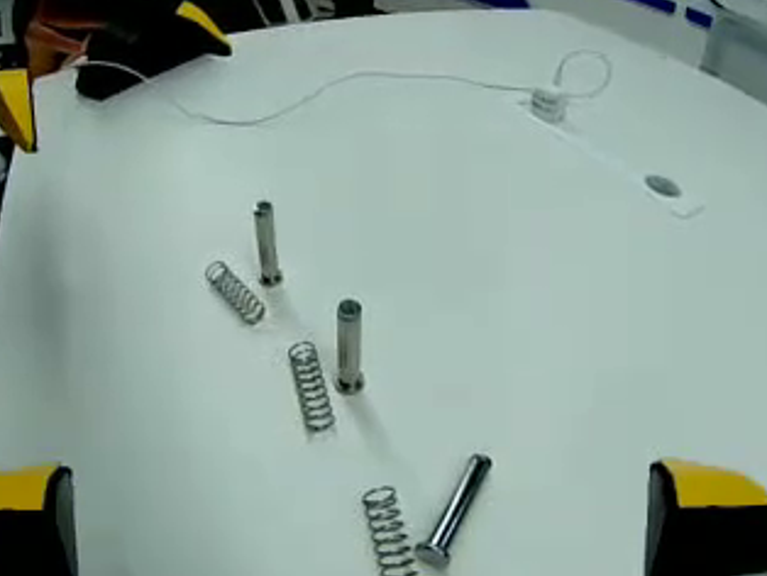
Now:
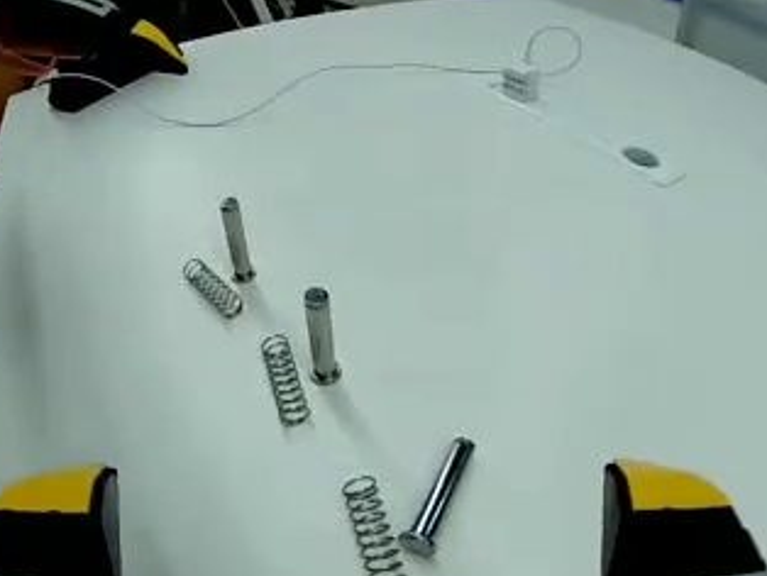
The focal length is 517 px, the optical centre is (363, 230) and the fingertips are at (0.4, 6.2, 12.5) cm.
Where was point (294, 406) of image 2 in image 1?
[319, 413]
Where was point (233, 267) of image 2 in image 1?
[261, 270]
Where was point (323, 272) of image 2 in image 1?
[349, 281]
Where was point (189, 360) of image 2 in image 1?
[208, 361]
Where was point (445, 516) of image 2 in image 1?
[460, 529]
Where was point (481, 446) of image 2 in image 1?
[497, 463]
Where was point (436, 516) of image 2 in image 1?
[451, 528]
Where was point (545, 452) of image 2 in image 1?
[559, 469]
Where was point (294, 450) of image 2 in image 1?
[316, 457]
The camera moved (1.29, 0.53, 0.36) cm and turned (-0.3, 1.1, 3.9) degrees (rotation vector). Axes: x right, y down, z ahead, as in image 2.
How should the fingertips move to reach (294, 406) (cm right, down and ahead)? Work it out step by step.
Same point in image 1: (319, 413)
Lens distortion: small
Without the rotation = (319, 413) rotated by (0.3, -1.1, -3.9) degrees = (322, 413)
Parallax in x = 322 − 294 = 28 px
Pixels from centre = 322 − 363 = -41 px
Depth = (focal length × move right − pixels from centre × move ahead) ÷ parallax = (517 × 1.29 − (-41) × 0.36) ÷ 28 = (666.93 − (-14.76)) ÷ 28 = 681.69 ÷ 28 = 24.3 cm
Right of the camera ≈ -3.4 cm
Down from the camera ≈ 8.7 cm
From the fingertips = (right, down, depth) − fingertips = (-3.4, 8.7, 24.3) − (0.4, 6.2, 12.5) = (-3.8, 2.5, 11.8) cm
Between the fingers? no
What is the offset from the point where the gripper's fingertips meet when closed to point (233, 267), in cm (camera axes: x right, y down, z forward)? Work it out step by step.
Same point in image 1: (261, 270)
Lens distortion: small
Without the rotation = (261, 270) rotated by (0.3, -1.1, -3.9) degrees = (254, 275)
Parallax in x = 254 − 233 = 21 px
Pixels from centre = 254 − 363 = -109 px
Depth = (focal length × move right − pixels from centre × move ahead) ÷ parallax = (517 × 1.29 − (-109) × 0.36) ÷ 21 = (666.93 − (-39.24)) ÷ 21 = 706.17 ÷ 21 = 33.6 cm
Right of the camera ≈ -8.7 cm
Down from the camera ≈ 2.5 cm
From the fingertips = (right, down, depth) − fingertips = (-8.7, 2.5, 33.6) − (0.4, 6.2, 12.5) = (-9.1, -3.7, 21.1) cm
Between the fingers? no
